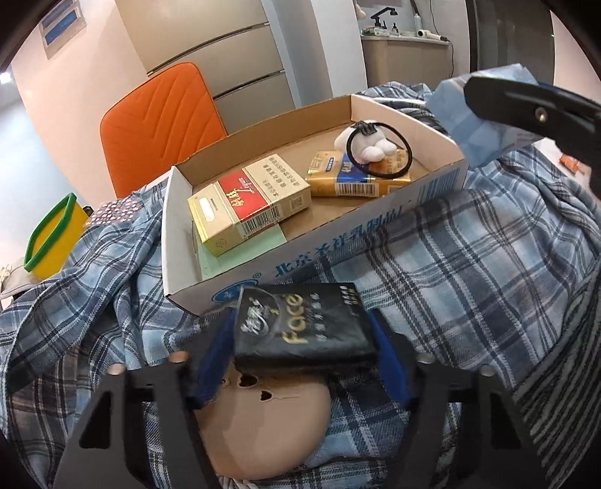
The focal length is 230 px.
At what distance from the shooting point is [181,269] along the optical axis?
147 mm

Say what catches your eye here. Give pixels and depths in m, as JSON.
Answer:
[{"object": "cardboard box", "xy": [431, 196], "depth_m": 0.146}, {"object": "black tissue pack", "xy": [304, 331], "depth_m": 0.098}]

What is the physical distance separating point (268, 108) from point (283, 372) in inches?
41.04

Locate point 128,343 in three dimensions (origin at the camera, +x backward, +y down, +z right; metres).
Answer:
(-0.121, 0.066, -0.122)

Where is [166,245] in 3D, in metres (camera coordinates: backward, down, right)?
(-0.145, -0.004, -0.095)

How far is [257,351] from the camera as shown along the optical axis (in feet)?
0.292

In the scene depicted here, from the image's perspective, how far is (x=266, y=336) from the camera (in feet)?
0.311

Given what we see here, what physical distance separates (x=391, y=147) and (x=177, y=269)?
184mm

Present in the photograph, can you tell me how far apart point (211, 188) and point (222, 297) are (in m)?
0.094

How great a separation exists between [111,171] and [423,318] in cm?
72.7

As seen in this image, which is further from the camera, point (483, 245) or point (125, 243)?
point (125, 243)

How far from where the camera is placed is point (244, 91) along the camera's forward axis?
2.536 ft

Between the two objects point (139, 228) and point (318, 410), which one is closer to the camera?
point (318, 410)

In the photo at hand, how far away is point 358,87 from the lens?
100.9 centimetres

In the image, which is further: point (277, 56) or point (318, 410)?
point (277, 56)

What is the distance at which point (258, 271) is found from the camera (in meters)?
0.130

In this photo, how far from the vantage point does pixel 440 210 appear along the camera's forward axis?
14.7 centimetres

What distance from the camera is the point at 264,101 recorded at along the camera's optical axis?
840 mm
